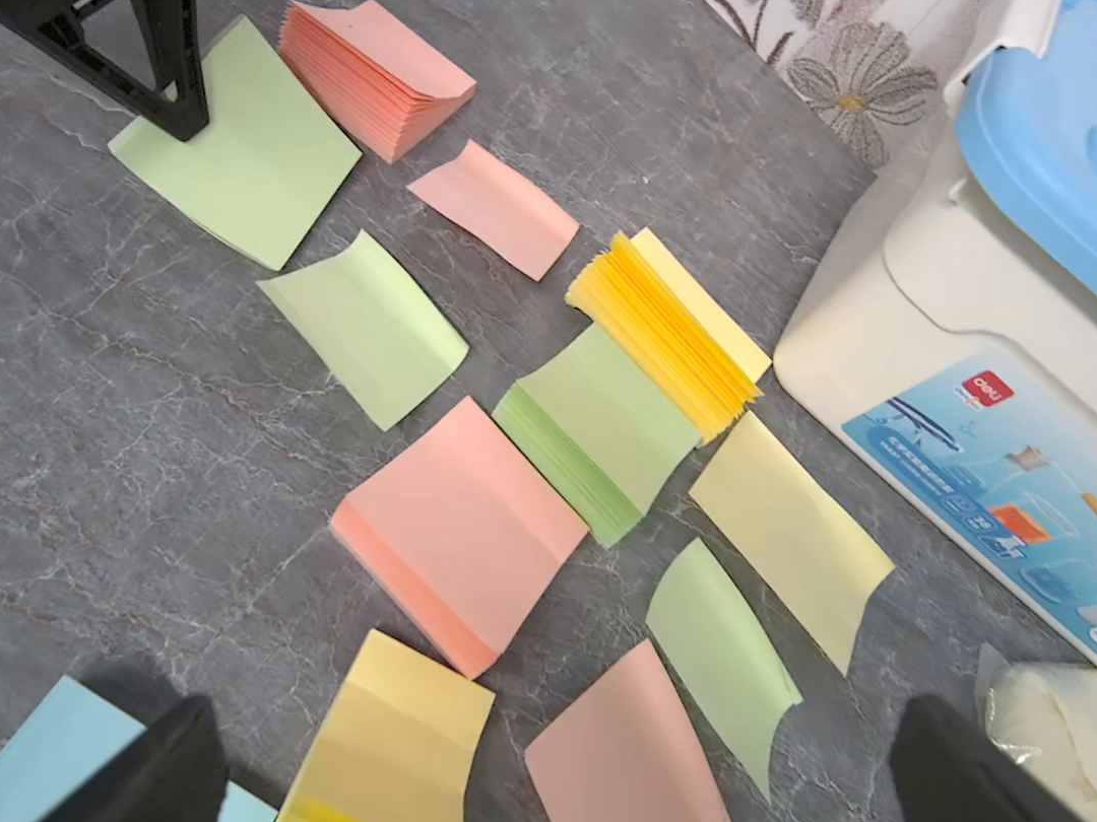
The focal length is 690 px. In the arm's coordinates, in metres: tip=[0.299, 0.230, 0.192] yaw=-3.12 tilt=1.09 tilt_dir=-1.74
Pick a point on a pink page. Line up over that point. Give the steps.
Pink page: pixel (616, 762)
Going straight down, the gripper lands at: (388, 795)
Gap right in the picture ~ 0.089 m
Gap up in the picture ~ 0.014 m
Picture right, in the arm's axes = (cos(yaw), sin(yaw)) = (cos(-3.12), sin(-3.12)) = (-1.000, -0.022)
Picture up, in the arm's axes = (-sin(yaw), cos(yaw)) = (0.022, -1.000)
Move = gap right * picture right + gap up * picture up = 0.089 * (-1.000, -0.022) + 0.014 * (0.022, -1.000) = (-0.089, -0.016) m
New position = tip + move = (0.299, 0.230) + (-0.089, -0.016) = (0.210, 0.214) m
Length of the move = sqrt((-0.089)**2 + (-0.016)**2) = 0.090 m
Already lined up (within 0.02 m)? 0.090 >= 0.02, so no
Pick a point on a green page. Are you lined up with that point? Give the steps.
Green page: pixel (257, 175)
Going straight down, the gripper lands at: (388, 795)
Gap right in the picture ~ -0.094 m
Gap up in the picture ~ 0.232 m
Picture right, in the arm's axes = (cos(yaw), sin(yaw)) = (cos(-3.12), sin(-3.12)) = (-1.000, -0.022)
Picture up, in the arm's axes = (-sin(yaw), cos(yaw)) = (0.022, -1.000)
Move = gap right * picture right + gap up * picture up = -0.094 * (-1.000, -0.022) + 0.232 * (0.022, -1.000) = (0.099, -0.230) m
New position = tip + move = (0.299, 0.230) + (0.099, -0.230) = (0.398, 0.000) m
Length of the move = sqrt(0.099**2 + (-0.230)**2) = 0.250 m
Lined up (within 0.02 m)? 0.250 >= 0.02, so no
